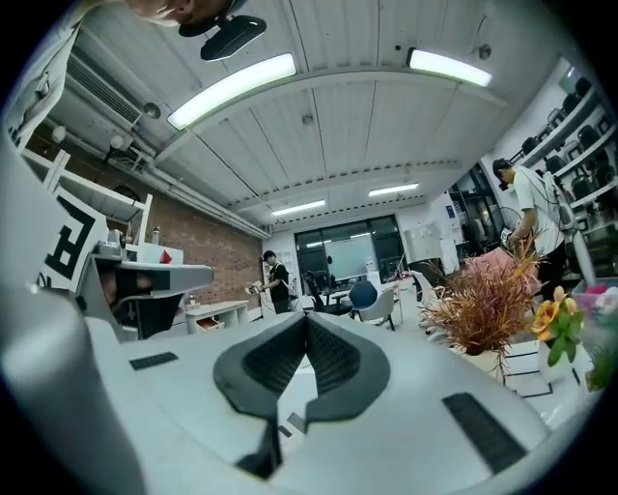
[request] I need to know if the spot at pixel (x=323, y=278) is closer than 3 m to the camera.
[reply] no
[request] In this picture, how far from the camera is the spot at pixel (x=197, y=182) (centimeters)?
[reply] 215.4 cm
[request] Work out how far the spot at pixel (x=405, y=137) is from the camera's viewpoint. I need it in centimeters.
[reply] 183.2 cm
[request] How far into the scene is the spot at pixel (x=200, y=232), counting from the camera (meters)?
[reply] 2.386 m
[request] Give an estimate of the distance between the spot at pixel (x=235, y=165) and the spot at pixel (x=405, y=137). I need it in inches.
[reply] 110.4 in
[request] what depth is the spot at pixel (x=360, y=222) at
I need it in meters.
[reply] 4.405 m
